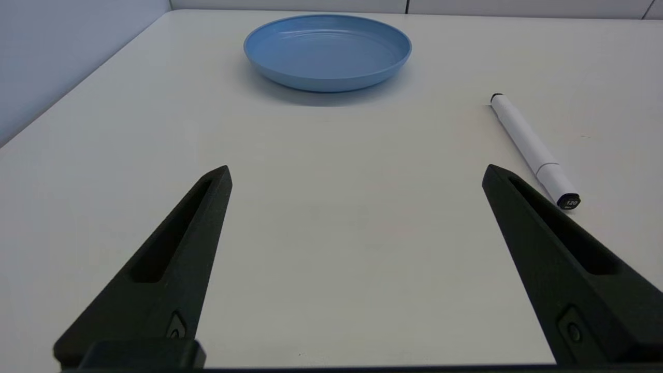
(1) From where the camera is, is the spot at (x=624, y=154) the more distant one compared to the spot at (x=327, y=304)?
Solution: yes
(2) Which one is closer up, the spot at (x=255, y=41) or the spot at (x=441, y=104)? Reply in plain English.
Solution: Out of the spot at (x=255, y=41) and the spot at (x=441, y=104), closest to the camera is the spot at (x=441, y=104).
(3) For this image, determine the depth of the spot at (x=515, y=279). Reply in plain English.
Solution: Looking through the camera, the spot at (x=515, y=279) is about 0.203 metres away.
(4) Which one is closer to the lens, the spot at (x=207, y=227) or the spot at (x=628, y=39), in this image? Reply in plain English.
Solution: Comparing the spot at (x=207, y=227) and the spot at (x=628, y=39), the smaller distance from the camera belongs to the spot at (x=207, y=227).
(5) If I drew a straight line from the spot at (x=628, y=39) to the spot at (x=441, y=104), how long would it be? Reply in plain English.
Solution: Between the spot at (x=628, y=39) and the spot at (x=441, y=104), the distance is 0.392 metres.
